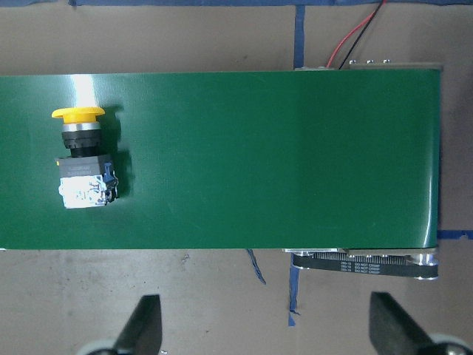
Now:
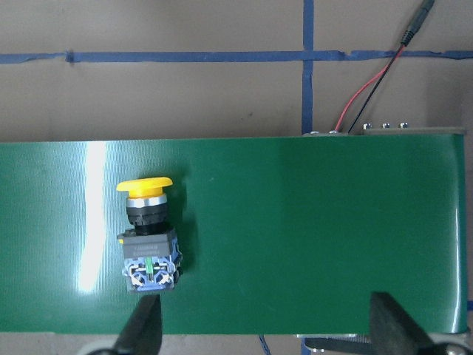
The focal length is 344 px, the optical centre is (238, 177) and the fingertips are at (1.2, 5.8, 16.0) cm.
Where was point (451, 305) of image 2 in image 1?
[423, 223]
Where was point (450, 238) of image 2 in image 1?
[423, 163]
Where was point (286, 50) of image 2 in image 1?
out of view
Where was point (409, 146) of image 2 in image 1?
[389, 80]
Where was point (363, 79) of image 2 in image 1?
[352, 24]
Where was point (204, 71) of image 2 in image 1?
[201, 14]
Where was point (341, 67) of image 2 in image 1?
[331, 12]
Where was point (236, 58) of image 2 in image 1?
[232, 2]
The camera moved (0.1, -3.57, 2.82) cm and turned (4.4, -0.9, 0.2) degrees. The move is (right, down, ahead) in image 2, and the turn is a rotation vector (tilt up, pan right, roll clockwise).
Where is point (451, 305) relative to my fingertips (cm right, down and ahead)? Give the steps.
Match in image 1: (423, 223)
Lens distortion: small
With the camera's turn undone = (423, 223) rotated by (-4.4, 0.9, -0.2) degrees = (433, 250)
Parallax in y = 250 − 305 = -55 px
Pixels from centre = 250 − 177 = 73 px
Depth = (focal length × move down − pixels from centre × move ahead) / parallax = (344 × (-3.57) − 73 × 2.82) / (-55) = (-1228.08 − 205.86) / (-55) = -1433.94 / (-55) = 26.1 cm
Right of the camera ≈ 16.3 cm
Down from the camera ≈ 9.8 cm
From the fingertips = (right, down, depth) − fingertips = (16.3, 9.8, 26.1) − (1.2, 5.8, 16.0) = (15.1, 4.0, 10.1) cm
If I closed now, would that point be between the fingertips? no
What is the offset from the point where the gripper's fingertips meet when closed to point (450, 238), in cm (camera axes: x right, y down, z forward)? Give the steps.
Match in image 1: (423, 163)
Lens distortion: small
With the camera's turn undone = (423, 163) rotated by (-4.4, 0.9, -0.2) degrees = (430, 189)
Parallax in y = 189 − 238 = -49 px
Pixels from centre = 189 − 177 = 12 px
Depth = (focal length × move down − pixels from centre × move ahead) / parallax = (344 × (-3.57) − 12 × 2.82) / (-49) = (-1228.08 − 33.84) / (-49) = -1261.92 / (-49) = 25.8 cm
Right of the camera = (x − centre x) × depth / focal length = (450 − 238) × 25.8 / 344 = 15.9 cm
Down from the camera = (y − centre y) × depth / focal length = (238 − 177) × 25.8 / 344 = 4.6 cm
From the fingertips = (right, down, depth) − fingertips = (15.9, 4.6, 25.8) − (1.2, 5.8, 16.0) = (14.7, -1.2, 9.8) cm
If I closed now, would that point be between the fingertips? no
